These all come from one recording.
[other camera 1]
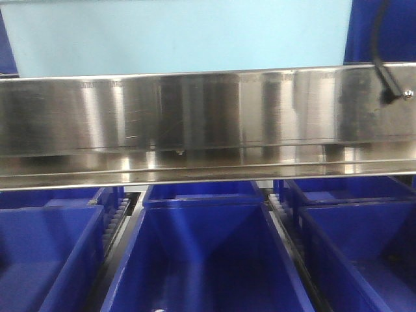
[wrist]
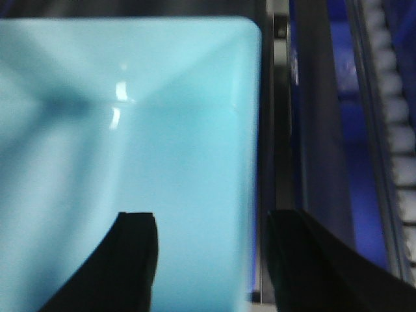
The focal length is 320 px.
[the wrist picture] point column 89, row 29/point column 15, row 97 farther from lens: Point column 15, row 97
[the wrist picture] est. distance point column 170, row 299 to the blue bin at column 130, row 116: 0.164 metres
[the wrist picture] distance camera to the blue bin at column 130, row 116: 0.309 metres
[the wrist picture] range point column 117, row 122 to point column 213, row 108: 0.093 metres
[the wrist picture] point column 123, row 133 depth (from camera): 0.303 metres
